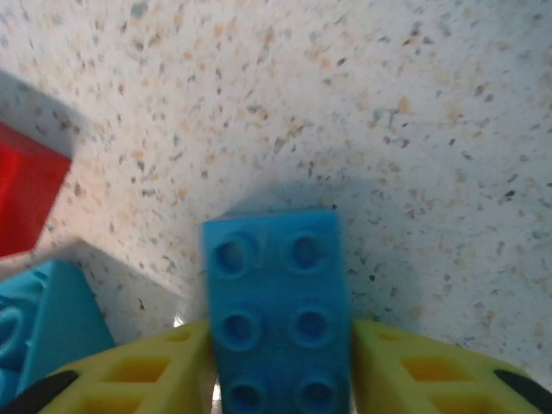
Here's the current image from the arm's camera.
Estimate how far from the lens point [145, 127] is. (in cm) 9.6 centimetres, roughly.
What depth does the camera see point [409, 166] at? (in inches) Estimated at 3.5 inches.
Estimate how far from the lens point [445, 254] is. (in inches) Point [445, 254] sits about 3.6 inches away.
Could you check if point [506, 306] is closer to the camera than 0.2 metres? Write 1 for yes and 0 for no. 1
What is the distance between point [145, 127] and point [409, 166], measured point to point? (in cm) Roughly 7.4 centimetres in a straight line.
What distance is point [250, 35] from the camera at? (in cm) Somewhere near 9.1 centimetres.
